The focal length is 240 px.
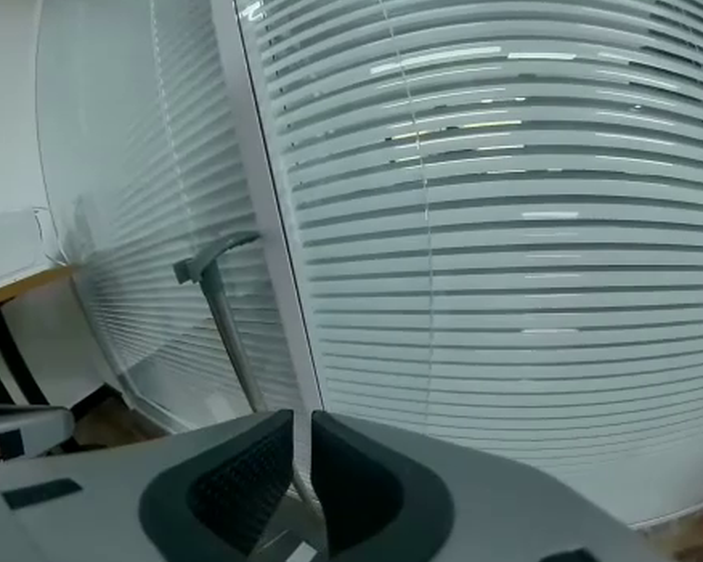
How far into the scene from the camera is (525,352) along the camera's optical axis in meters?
0.244

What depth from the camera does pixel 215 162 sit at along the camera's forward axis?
0.274 m

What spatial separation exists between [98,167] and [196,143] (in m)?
0.356

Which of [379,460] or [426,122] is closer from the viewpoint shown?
[379,460]

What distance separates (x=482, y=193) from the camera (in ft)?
0.713

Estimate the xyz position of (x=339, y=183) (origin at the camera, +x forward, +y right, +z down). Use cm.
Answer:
(25.0, -1.1, -10.2)

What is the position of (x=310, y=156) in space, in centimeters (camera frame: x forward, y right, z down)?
(24.7, -4.0, -13.6)

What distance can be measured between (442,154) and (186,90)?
34.6 centimetres

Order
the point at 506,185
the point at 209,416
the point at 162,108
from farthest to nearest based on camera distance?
the point at 209,416, the point at 162,108, the point at 506,185

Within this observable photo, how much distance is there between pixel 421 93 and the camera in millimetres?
203

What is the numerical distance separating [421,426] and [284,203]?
1.141 feet

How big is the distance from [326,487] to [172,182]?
1.395 ft

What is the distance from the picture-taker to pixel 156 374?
0.546 m

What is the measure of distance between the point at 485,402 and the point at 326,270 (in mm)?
258

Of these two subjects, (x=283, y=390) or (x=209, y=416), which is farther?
(x=209, y=416)

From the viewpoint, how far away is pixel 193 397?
1.651 feet

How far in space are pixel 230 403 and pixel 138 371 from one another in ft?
1.593

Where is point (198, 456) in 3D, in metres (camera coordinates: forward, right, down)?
(0.052, -0.044, 0.053)

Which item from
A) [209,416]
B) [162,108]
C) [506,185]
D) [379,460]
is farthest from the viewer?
[209,416]

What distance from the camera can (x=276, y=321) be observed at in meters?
0.323

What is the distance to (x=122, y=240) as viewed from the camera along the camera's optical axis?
15.25 inches

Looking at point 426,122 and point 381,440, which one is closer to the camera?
point 381,440

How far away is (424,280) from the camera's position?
25.8 cm
